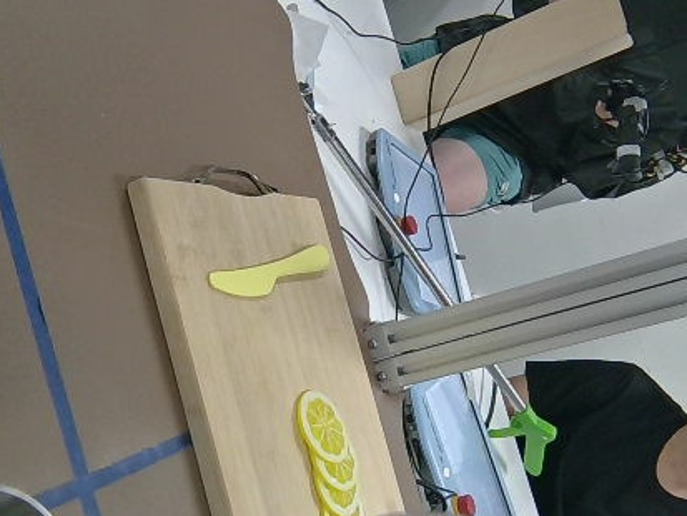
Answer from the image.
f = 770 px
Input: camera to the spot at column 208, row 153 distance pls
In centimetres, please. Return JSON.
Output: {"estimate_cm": 60.7}
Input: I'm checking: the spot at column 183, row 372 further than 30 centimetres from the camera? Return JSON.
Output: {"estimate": true}
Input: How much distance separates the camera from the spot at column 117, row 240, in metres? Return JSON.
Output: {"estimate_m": 0.488}
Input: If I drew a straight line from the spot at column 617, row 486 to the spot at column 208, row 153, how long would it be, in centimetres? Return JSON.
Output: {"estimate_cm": 115.8}
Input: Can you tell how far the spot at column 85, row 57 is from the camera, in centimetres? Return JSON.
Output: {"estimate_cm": 51.5}
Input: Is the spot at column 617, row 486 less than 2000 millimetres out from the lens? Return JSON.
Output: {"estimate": true}
